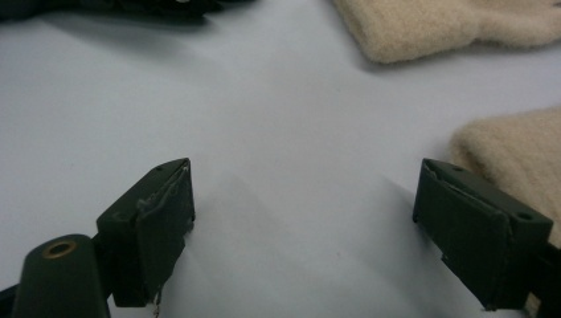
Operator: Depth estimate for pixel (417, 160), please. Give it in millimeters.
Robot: Roughly 112 mm from the viewpoint.
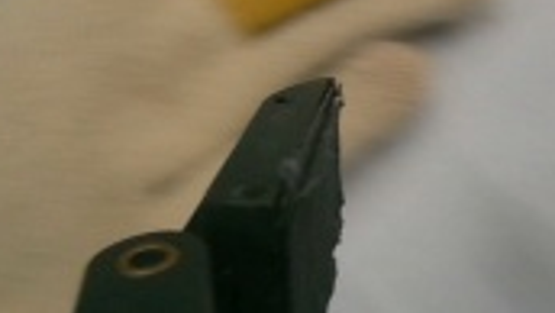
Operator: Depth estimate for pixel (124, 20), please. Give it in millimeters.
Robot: Roughly 169 mm from the viewpoint.
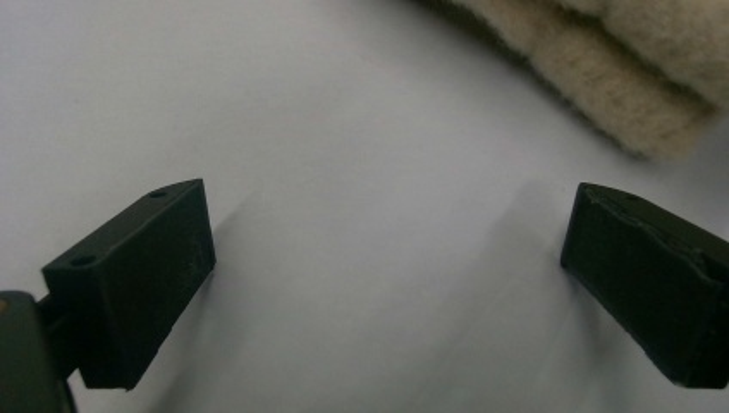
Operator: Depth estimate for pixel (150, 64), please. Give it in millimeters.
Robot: Roughly 125 mm from the viewpoint.
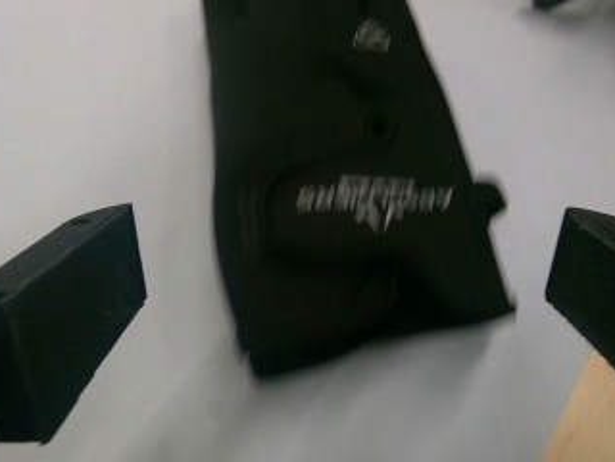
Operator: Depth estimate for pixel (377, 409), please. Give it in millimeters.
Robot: Roughly 141 mm from the viewpoint.
